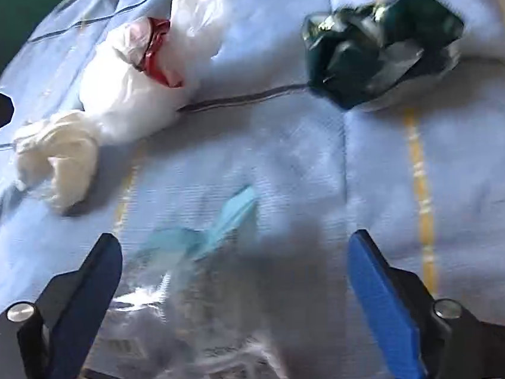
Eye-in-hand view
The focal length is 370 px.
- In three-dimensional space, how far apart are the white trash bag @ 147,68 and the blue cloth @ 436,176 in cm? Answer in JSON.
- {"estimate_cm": 15.6}
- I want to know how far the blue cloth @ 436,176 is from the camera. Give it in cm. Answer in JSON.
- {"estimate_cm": 14.7}
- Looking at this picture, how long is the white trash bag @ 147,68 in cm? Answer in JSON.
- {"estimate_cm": 10.4}
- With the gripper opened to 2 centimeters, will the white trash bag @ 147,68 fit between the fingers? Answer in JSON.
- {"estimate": false}
